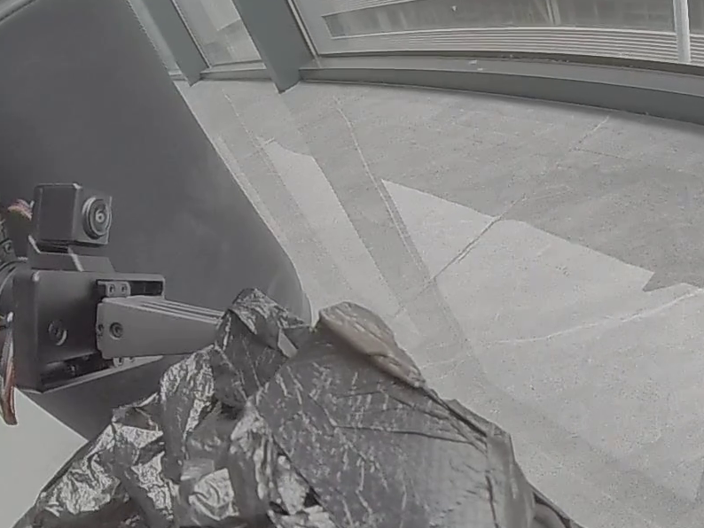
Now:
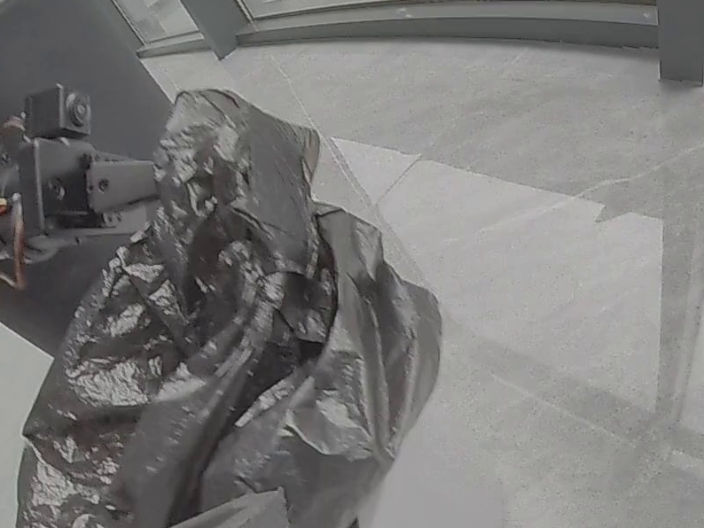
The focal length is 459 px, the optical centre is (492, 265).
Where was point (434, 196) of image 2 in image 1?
[498, 282]
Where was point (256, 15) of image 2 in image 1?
[322, 52]
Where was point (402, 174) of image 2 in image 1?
[463, 249]
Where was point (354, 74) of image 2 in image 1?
[417, 127]
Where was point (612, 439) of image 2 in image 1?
out of view
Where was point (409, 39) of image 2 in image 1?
[478, 95]
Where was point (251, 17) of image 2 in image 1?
[316, 53]
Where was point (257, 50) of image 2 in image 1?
[319, 87]
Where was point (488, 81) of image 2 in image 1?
[565, 152]
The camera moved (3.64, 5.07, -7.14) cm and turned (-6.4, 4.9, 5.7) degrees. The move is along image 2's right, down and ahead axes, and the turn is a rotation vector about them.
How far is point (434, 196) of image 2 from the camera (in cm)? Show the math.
Same point in image 1: (498, 282)
Lens distortion: small
Corrected for the turn = (498, 282) rotated by (6.4, -4.9, -5.7) degrees = (458, 232)
Shift in y = 232 - 196 = 36 px
Pixels from centre = 232 - 265 = -33 px
Depth = (focal length * move down - pixels from centre * move ahead) / shift = (459 * 5.07 - (-33) * (-7.14)) / 36 = (2327.13 - 235.62) / 36 = 2091.51 / 36 = 58.1 cm
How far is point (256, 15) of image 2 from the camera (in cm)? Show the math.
Same point in image 1: (322, 52)
Lens distortion: too large to triangulate
Depth by eye ~ 123.0 cm
